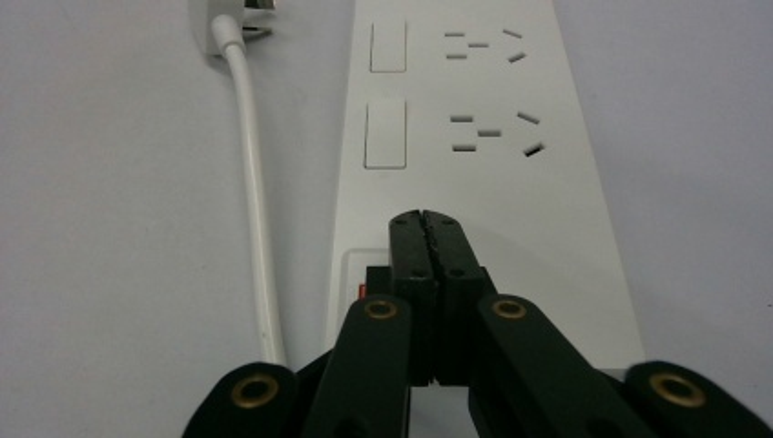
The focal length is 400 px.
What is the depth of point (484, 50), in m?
0.154
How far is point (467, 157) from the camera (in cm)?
13.1
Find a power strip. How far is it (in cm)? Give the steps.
Position in the image: (467, 145)
Endpoints: (341, 166), (599, 187)
Size in the image = √((599 - 341)² + (187 - 166)²) = 259 px
Actual size ≈ 8.3 cm
Distance = focal length × actual size / size in the image = 400 × 8.3 / 259 = 12.8 cm
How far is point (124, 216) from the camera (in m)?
0.152
